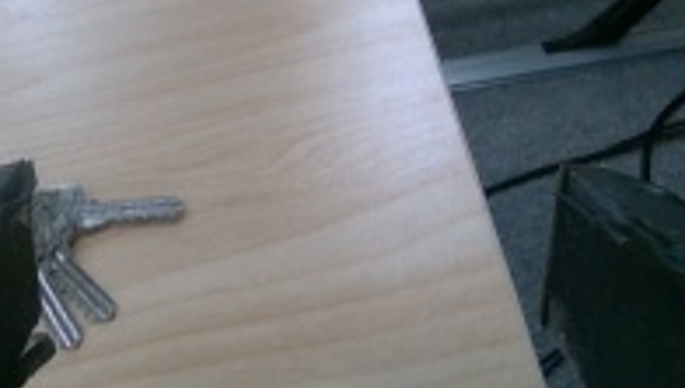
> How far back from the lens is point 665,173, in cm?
116.1 cm.
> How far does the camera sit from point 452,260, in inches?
7.3 in.
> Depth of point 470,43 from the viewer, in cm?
149.0 cm.
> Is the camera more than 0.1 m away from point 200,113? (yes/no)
Yes.
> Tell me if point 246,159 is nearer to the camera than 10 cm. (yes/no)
No.
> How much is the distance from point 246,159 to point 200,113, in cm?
3.3 cm.
